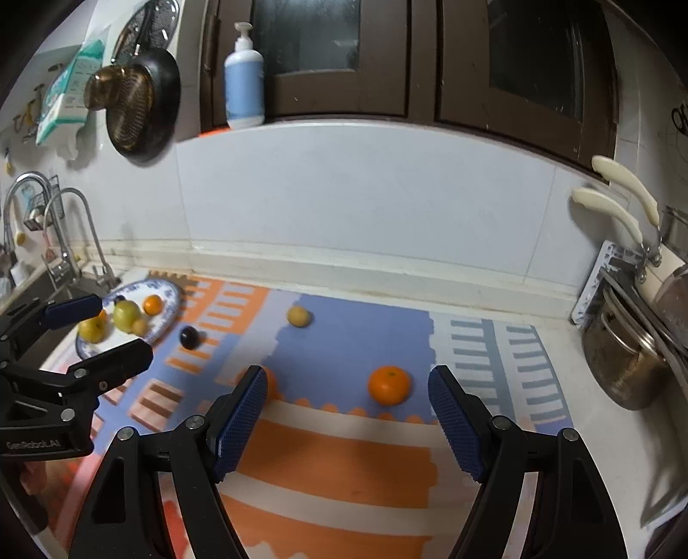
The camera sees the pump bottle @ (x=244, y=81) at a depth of 10 inches.
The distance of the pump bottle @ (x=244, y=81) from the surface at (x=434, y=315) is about 17 inches.
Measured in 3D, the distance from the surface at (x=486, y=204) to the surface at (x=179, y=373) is 18 inches.
